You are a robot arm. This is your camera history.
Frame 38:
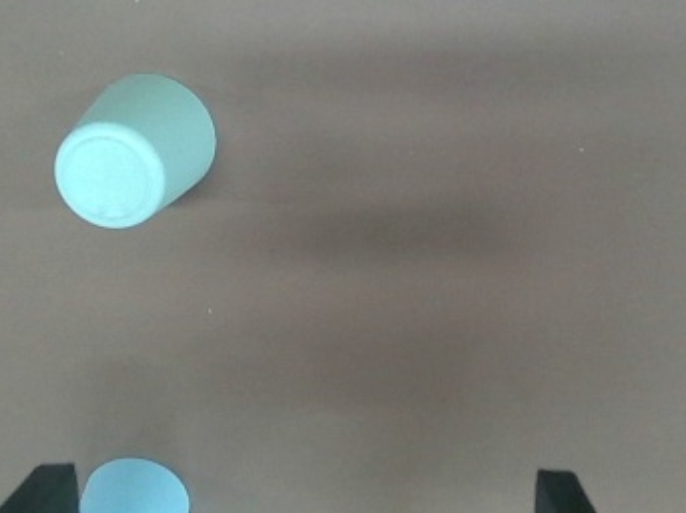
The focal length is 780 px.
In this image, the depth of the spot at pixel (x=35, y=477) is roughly 0.145 meters.
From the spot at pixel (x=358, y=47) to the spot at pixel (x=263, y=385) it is 0.235 meters.
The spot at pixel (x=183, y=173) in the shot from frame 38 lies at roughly 0.416 meters from the camera.
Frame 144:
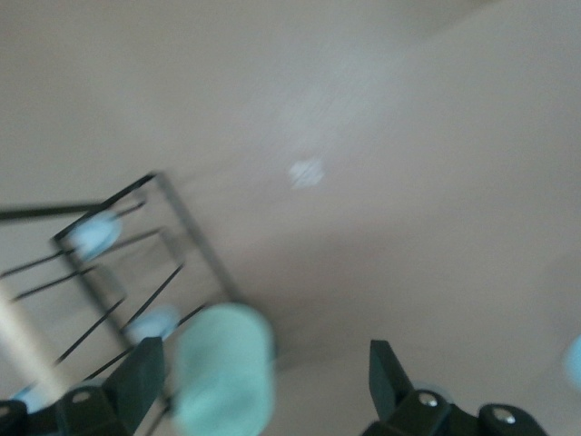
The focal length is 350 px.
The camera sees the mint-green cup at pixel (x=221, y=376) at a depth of 0.280 meters.
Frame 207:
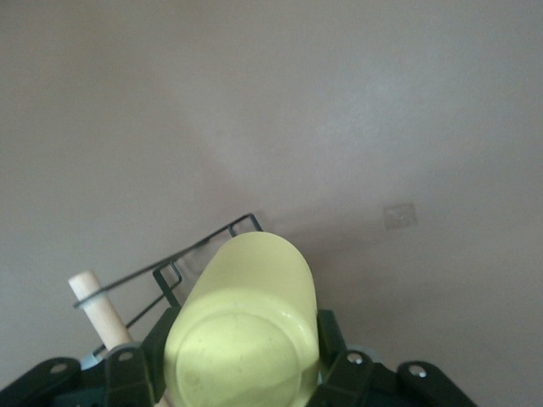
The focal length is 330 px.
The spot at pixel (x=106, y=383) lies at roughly 0.099 meters from the camera.
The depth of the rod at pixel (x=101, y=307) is 0.185 meters.
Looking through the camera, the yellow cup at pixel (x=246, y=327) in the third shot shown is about 0.112 meters away.
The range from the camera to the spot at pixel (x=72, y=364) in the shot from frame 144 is 0.377 meters.
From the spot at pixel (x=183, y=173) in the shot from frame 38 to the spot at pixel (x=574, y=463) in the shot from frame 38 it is 0.338 meters.
